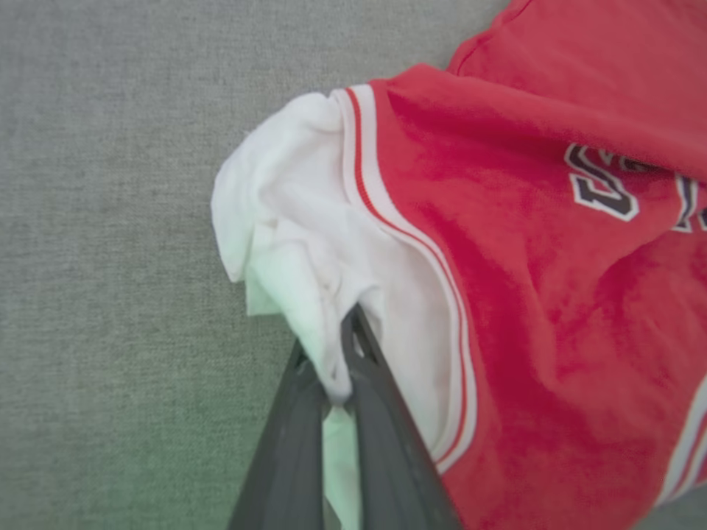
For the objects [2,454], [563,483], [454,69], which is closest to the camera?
[2,454]

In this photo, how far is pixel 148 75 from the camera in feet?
0.440

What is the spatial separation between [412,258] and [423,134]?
4.8 centimetres

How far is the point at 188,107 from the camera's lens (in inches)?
5.21

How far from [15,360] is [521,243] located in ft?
0.541

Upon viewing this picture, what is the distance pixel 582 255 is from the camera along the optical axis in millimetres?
131

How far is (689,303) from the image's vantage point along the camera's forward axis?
13.8 centimetres

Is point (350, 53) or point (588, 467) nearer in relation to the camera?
point (588, 467)

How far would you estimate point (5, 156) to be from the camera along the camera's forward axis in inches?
4.46

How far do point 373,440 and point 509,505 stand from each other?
7.9 cm

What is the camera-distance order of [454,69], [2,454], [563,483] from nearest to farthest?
[2,454]
[563,483]
[454,69]

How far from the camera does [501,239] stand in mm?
127

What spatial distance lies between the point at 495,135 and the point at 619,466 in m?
0.120

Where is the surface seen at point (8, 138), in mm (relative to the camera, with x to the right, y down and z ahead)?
(-121, -45, 116)

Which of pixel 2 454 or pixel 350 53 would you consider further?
pixel 350 53

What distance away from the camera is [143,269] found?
11.2 centimetres

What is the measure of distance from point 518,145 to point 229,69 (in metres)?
0.118

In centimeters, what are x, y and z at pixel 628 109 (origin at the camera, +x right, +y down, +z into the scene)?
(12.1, -6.9, 15.8)

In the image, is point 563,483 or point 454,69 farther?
point 454,69

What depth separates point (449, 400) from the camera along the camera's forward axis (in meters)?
0.112

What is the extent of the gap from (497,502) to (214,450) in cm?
8.7

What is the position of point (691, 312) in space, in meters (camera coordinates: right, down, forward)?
(0.127, 0.018, 0.137)

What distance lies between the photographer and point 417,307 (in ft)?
0.381
